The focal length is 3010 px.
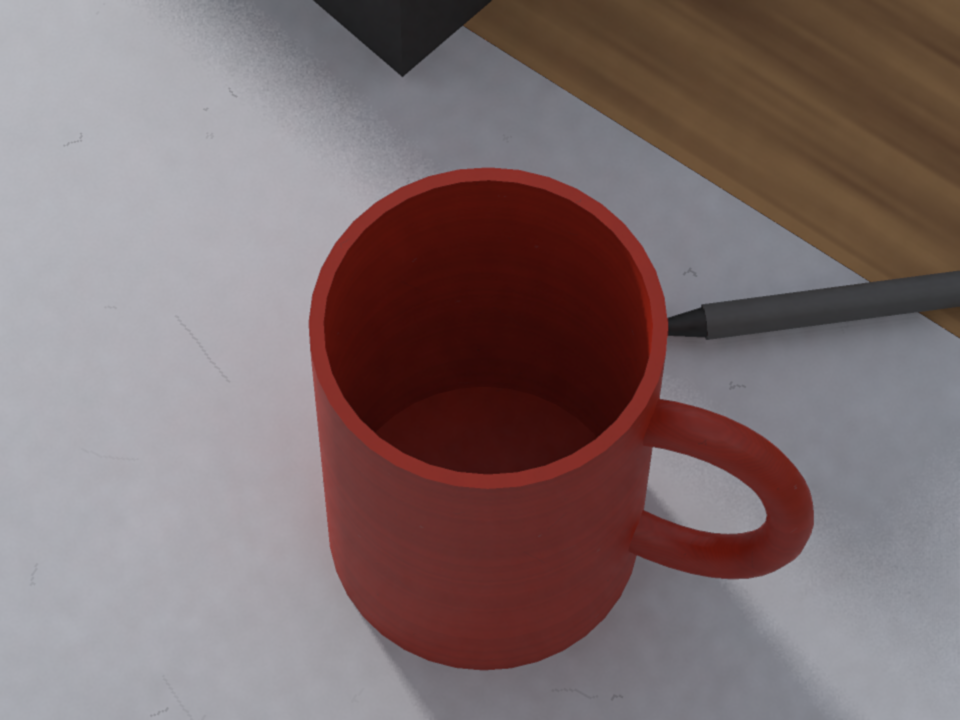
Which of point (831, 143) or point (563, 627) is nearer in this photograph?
point (563, 627)

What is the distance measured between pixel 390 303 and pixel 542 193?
0.05m

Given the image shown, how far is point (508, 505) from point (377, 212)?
0.218 ft

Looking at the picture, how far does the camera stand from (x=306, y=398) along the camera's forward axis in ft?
2.30

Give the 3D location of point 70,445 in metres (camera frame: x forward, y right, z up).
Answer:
(0.695, -0.095, -0.020)

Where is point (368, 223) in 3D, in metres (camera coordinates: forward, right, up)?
(0.606, -0.022, 0.027)

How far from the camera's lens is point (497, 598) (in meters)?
0.63

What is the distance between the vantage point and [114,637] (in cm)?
67.5

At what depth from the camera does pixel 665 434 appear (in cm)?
60.2

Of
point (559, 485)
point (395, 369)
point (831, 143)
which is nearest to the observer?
point (559, 485)

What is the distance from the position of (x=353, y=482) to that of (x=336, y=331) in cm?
3.3

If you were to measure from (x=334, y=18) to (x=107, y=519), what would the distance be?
0.14m

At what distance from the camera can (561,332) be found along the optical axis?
2.173ft

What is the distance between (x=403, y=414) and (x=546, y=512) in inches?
4.13

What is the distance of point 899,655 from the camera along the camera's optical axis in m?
0.67

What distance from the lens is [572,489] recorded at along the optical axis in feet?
1.94

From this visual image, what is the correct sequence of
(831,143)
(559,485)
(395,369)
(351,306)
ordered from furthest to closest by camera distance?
1. (831,143)
2. (395,369)
3. (351,306)
4. (559,485)

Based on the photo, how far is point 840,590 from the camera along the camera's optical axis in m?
0.68

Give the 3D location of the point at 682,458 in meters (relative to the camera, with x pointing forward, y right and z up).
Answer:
(0.695, 0.047, -0.023)

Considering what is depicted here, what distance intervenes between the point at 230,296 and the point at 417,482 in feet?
0.46

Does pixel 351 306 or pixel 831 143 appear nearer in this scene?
pixel 351 306

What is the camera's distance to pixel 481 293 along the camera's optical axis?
2.151 feet

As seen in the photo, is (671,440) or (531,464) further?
(531,464)
